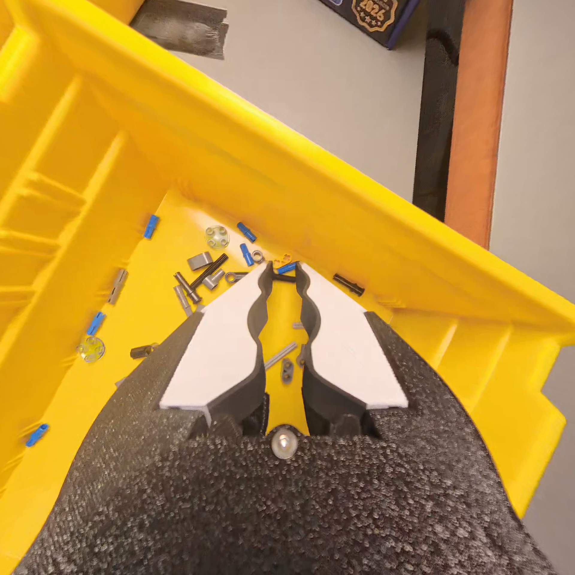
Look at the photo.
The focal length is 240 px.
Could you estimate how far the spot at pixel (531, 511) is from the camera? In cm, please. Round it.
19 centimetres
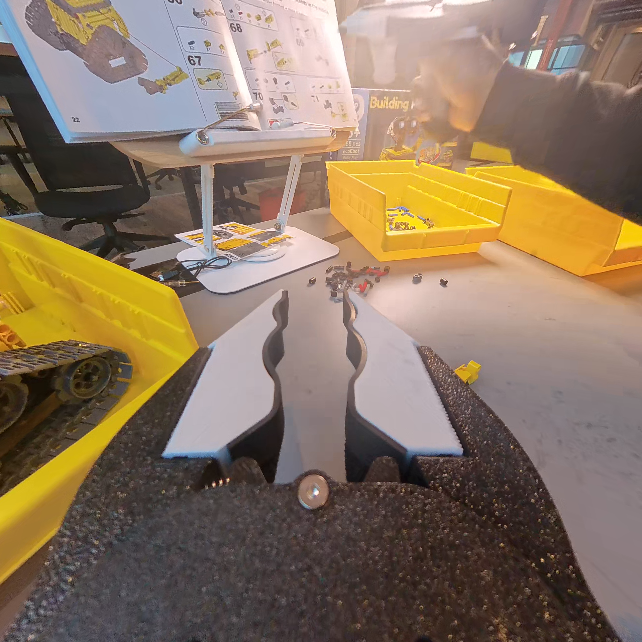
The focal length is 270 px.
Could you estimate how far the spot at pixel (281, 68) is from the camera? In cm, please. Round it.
32 centimetres
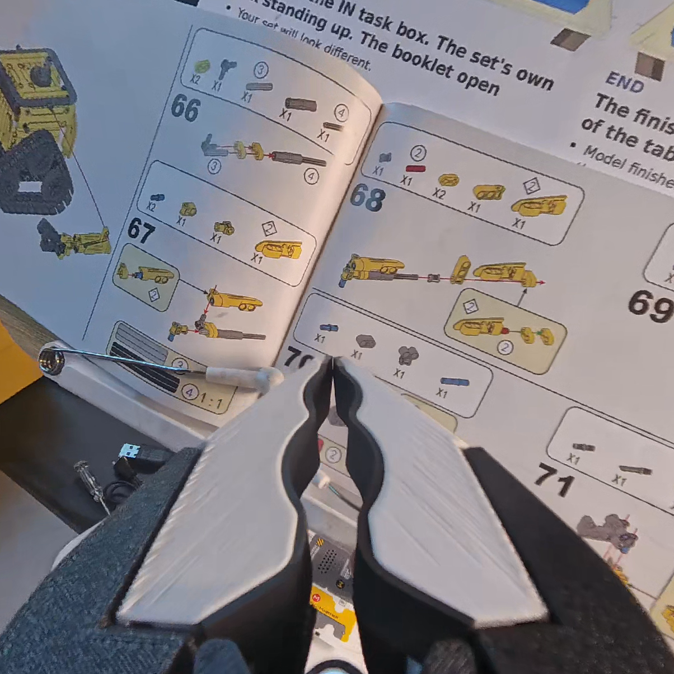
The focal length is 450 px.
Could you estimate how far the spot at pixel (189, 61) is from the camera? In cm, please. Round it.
17 centimetres
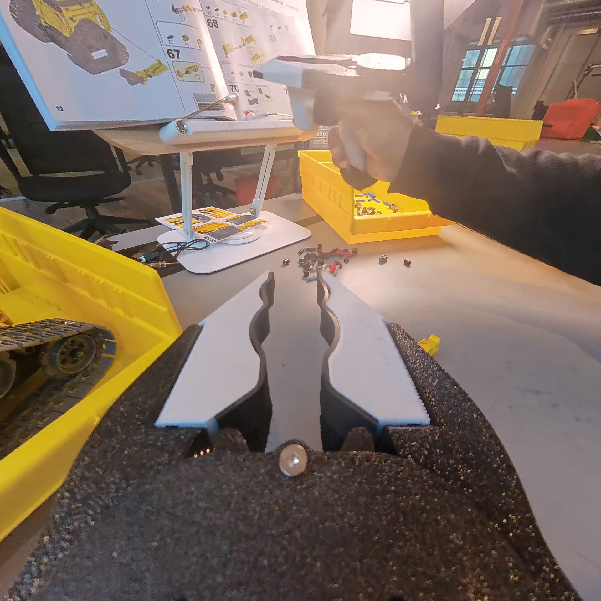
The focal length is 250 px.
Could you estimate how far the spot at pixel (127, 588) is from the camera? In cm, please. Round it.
4 centimetres
